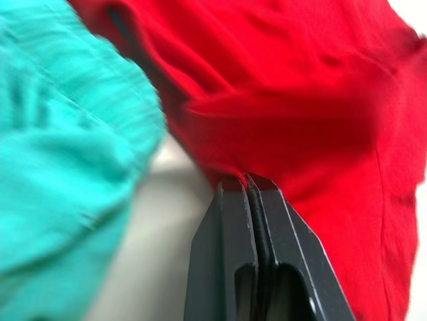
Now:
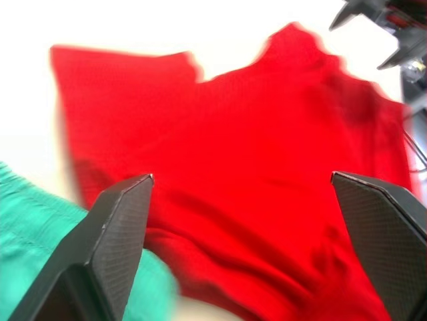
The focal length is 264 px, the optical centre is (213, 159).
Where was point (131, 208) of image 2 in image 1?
out of view
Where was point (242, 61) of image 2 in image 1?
out of view
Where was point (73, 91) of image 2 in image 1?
out of view
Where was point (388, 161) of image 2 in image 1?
out of view
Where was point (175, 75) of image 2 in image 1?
out of view
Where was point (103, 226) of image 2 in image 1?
on the gripper
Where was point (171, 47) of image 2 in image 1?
out of view
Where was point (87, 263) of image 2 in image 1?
on the gripper
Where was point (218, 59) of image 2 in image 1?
out of view
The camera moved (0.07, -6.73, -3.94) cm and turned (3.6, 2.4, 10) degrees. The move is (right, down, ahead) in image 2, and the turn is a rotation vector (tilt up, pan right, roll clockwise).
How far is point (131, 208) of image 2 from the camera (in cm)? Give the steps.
In image 1: out of view, so can't triangulate
Depth ≈ 7.9 cm
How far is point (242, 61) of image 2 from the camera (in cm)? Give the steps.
In image 1: out of view, so can't triangulate
Depth ≈ 29.9 cm
